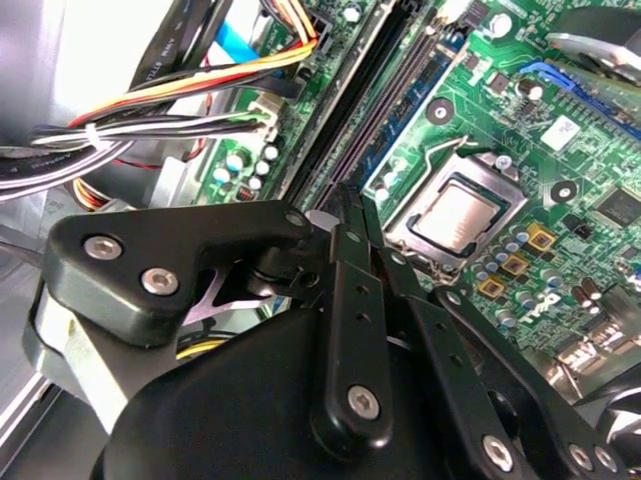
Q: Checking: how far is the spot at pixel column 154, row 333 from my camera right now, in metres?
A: 0.072m
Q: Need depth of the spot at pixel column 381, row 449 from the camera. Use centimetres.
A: 6.3cm
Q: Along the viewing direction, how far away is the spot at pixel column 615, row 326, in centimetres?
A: 22.4cm
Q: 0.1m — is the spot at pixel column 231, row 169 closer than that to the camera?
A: no
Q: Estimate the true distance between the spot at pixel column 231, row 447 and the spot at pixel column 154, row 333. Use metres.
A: 0.026m
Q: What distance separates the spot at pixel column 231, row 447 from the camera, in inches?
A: 2.2in
